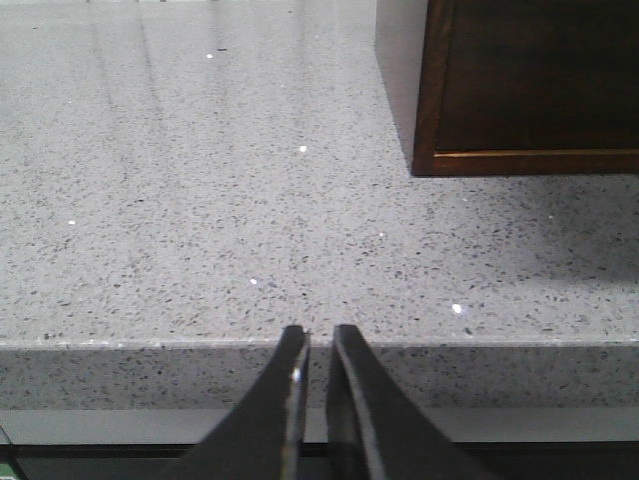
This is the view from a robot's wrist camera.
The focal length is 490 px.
Prompt: Between pixel (x=603, y=44) and pixel (x=263, y=215), what's the distance in centimetres? Answer in JSON.
Response: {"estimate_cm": 18.5}

Prompt: Of the two, pixel (x=603, y=44) and pixel (x=235, y=337), which is closest to the camera? Answer in JSON.
Response: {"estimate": "pixel (x=235, y=337)"}

Prompt: Work out how far pixel (x=323, y=287) is from the camera's viewpoint. (Unit: centimetres) Answer in JSON.
Response: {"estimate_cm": 21.2}

Prompt: So how far away from us is pixel (x=346, y=295) in this picture in centimetres? Answer in JSON.
Response: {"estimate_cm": 20.7}

Prompt: For pixel (x=263, y=215) and pixel (x=314, y=141), whose distance to the camera is larger? Answer in JSON.
Response: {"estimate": "pixel (x=314, y=141)"}

Prompt: What distance is pixel (x=234, y=213) from the camera at in centimetres? Answer in JSON.
Response: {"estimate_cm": 26.0}

